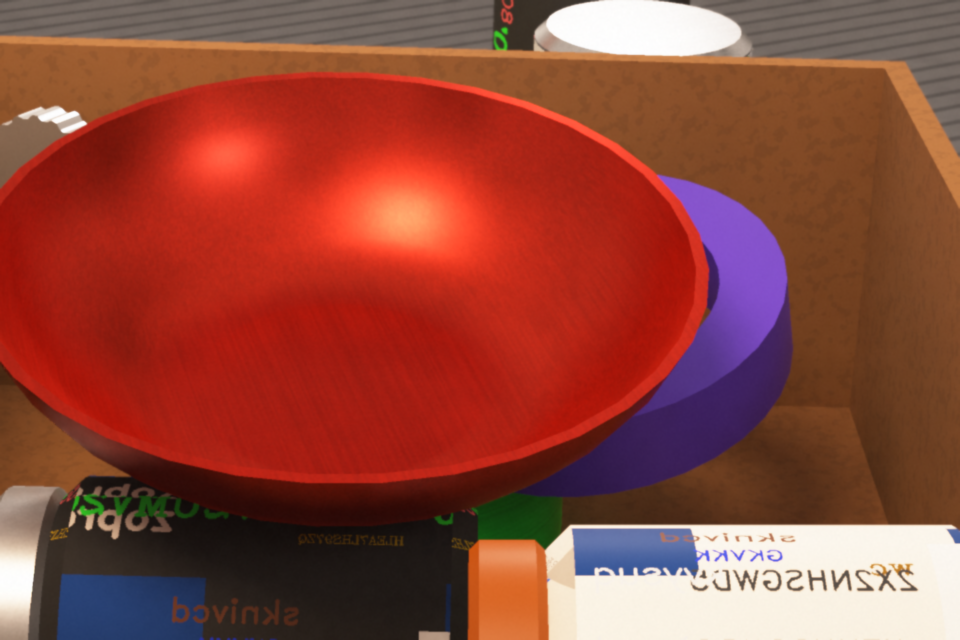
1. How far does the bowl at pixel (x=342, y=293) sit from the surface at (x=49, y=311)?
Roughly 8.1 cm
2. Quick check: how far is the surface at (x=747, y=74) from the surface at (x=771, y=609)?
Roughly 31.9 cm
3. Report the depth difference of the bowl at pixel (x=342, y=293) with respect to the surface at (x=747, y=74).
Roughly -11.6 cm
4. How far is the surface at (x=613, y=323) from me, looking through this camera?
Roughly 56.8 cm
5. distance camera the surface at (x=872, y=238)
Roughly 72.8 cm
